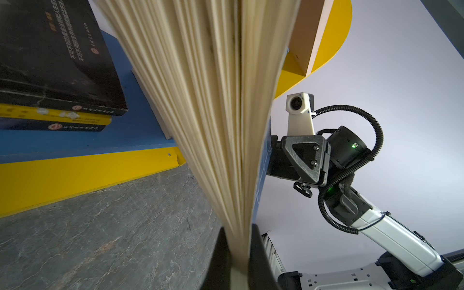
Which way should the gripper drift, right or left, to bump into the book at pixel (58, 70)?
Left.
If the book at pixel (58, 70) were pushed directly away from the centre of the photo, which way would it move in the image, right or left?
Left.
Does the part of the blue board at pixel (134, 132) fall inside the left half of the frame?
Yes.
